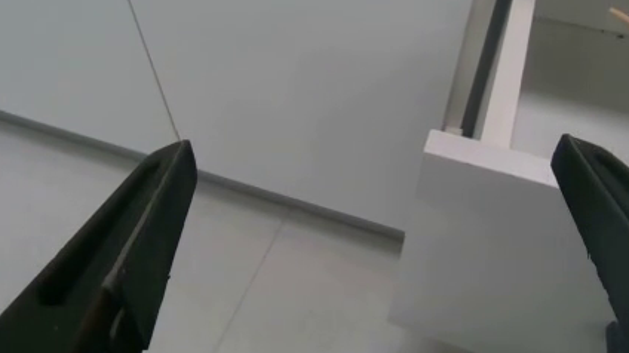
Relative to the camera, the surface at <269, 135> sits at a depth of 64.5 centimetres.
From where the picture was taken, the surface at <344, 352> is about 67.5 centimetres away.
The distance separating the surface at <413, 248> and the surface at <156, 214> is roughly 23.2 centimetres.
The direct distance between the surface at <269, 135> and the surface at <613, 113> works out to 40.6 centimetres.
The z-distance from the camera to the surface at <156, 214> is 10.0 centimetres.
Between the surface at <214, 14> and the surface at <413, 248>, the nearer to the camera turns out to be the surface at <413, 248>.
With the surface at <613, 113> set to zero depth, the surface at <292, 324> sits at 21.5 centimetres.
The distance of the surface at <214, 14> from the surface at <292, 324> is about 43.5 centimetres.
